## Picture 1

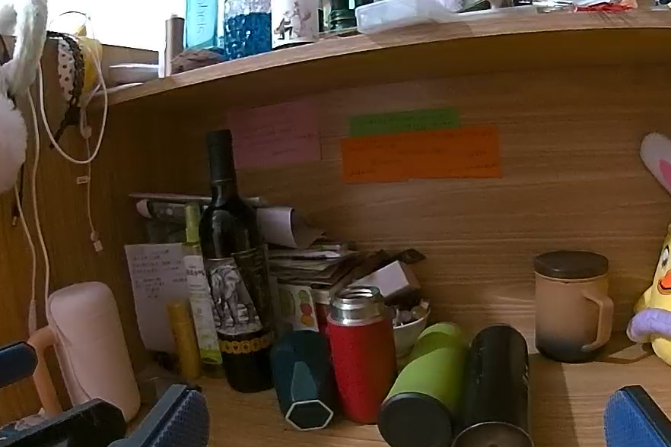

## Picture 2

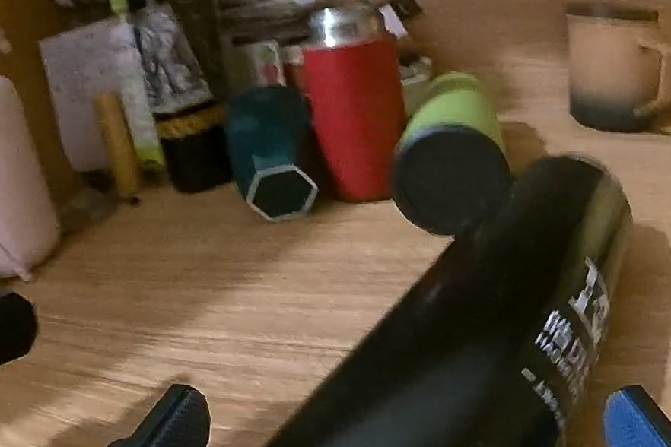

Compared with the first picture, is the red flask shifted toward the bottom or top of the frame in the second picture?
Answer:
Top
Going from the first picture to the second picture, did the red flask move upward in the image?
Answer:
Yes
